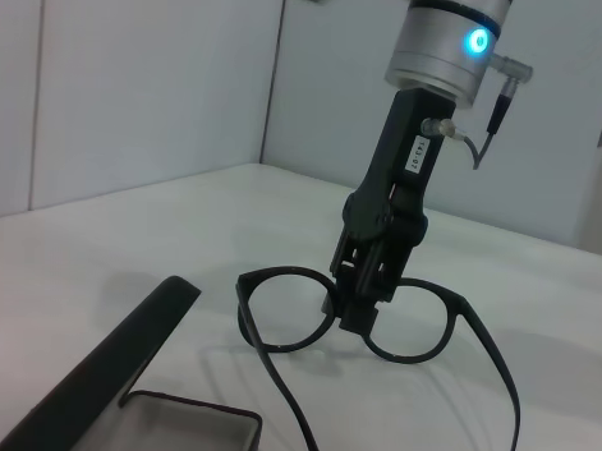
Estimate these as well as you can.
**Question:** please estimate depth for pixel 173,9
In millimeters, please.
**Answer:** 752 mm

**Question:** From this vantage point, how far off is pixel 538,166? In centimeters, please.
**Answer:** 87.1 cm

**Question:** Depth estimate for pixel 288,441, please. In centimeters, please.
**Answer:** 38.9 cm

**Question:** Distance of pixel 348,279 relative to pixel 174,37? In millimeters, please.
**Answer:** 408 mm

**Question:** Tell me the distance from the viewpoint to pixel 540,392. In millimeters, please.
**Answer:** 491 mm

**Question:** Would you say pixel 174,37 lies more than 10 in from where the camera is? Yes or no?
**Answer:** yes

